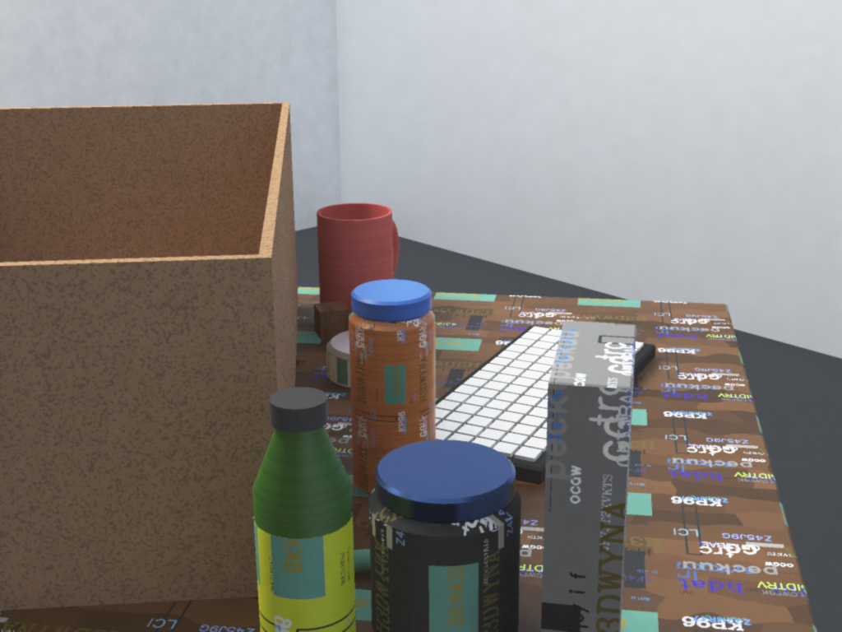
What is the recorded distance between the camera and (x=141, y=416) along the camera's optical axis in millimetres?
704

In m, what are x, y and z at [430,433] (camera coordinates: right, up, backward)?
(0.007, -0.085, -0.866)

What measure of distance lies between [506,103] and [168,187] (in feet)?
11.009

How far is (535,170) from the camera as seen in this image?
446.1cm

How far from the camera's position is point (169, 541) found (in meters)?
0.732

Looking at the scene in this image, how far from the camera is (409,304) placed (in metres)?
0.824

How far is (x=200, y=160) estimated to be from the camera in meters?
1.252

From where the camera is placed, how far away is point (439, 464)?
0.679 meters

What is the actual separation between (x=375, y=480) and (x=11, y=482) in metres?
0.222

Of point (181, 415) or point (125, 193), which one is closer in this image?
point (181, 415)

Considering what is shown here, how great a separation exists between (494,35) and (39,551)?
3.955 m

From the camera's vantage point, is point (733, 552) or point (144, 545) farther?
point (733, 552)

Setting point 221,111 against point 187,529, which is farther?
point 221,111

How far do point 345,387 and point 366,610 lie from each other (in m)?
0.357

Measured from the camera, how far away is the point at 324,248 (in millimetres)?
1224

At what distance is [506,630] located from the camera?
67.8 centimetres

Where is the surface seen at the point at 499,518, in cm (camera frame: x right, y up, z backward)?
(4.3, -11.1, -65.4)
